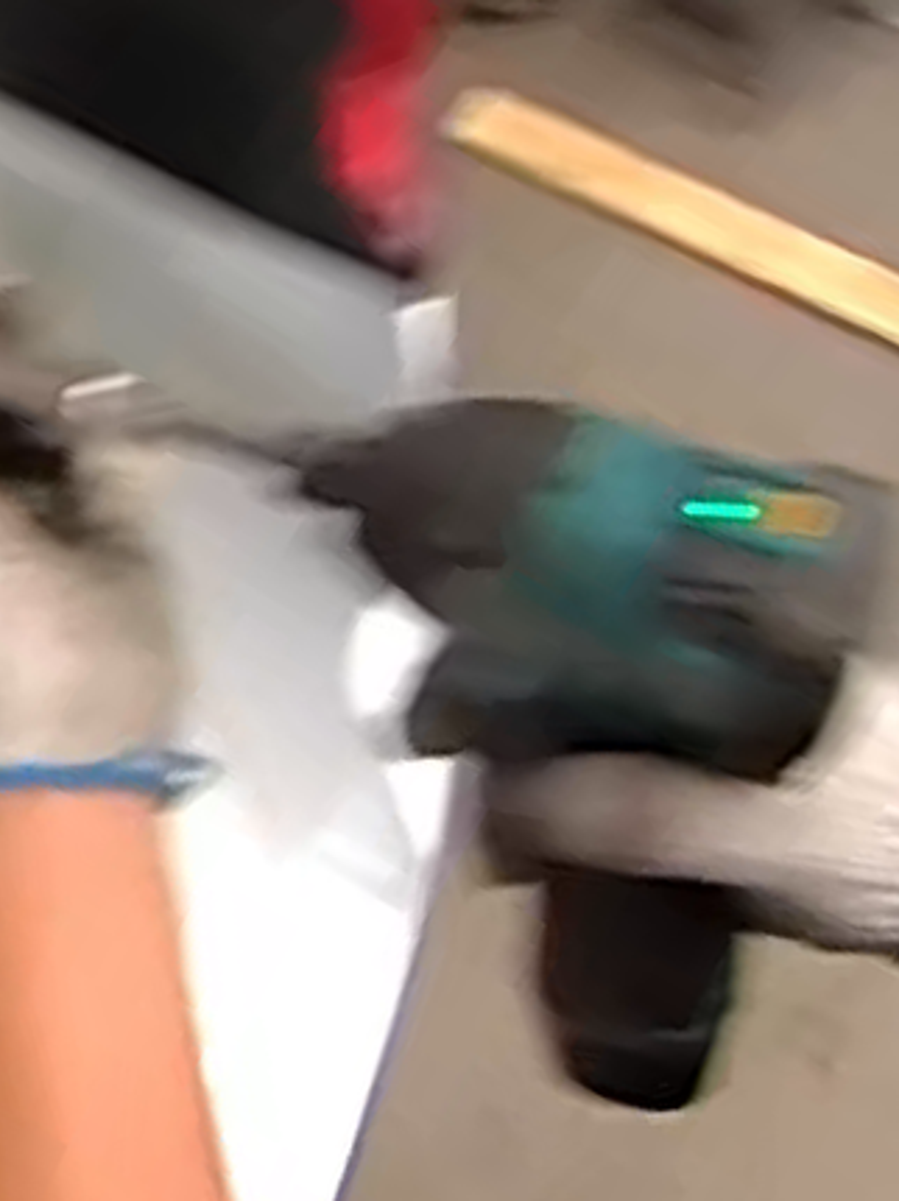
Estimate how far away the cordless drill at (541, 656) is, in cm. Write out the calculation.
Edges: (67, 390), (687, 1104)
Actual size ≈ 21.9 cm
Size in pixels = √((687 − 67)² + (1104 − 390)²) = 946 px
Focal length ≈ 1950 px
Depth = focal length × actual size ÷ size in pixels = 1950 × 21.9 ÷ 946 = 45.1 cm
